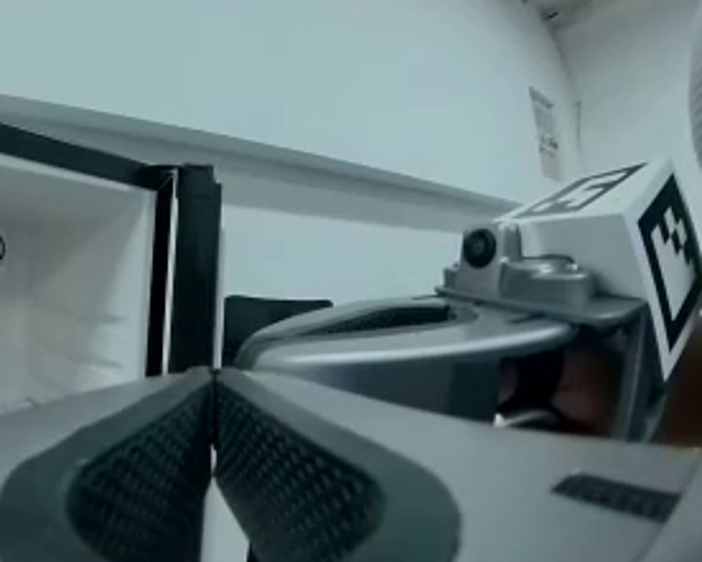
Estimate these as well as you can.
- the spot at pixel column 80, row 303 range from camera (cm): 30.0
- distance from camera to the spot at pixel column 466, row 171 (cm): 162.8
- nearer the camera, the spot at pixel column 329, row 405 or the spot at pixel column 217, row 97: spot at pixel column 329, row 405
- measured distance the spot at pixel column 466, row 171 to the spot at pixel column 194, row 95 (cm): 119.2
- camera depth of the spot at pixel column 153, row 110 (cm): 73.7
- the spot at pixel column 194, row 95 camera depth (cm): 80.3
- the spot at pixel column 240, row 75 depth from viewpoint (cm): 88.6
